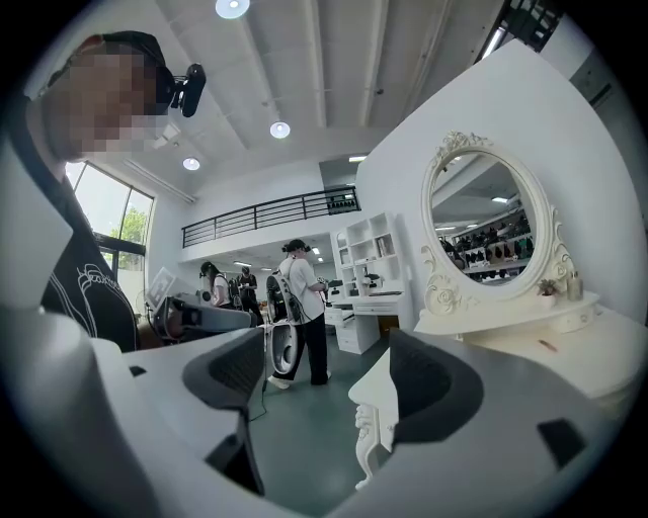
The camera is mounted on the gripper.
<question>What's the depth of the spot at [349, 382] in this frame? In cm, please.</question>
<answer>It's 140.2 cm away.</answer>
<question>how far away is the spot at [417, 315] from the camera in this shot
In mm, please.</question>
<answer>Its depth is about 1854 mm.</answer>
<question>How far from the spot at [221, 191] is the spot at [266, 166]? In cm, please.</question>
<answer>I get 173.3 cm.</answer>
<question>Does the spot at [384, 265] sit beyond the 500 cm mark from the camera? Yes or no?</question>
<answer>no</answer>
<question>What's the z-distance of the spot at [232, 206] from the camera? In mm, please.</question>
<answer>Its depth is about 4201 mm.</answer>
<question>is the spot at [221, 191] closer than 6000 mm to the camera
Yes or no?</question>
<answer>yes</answer>
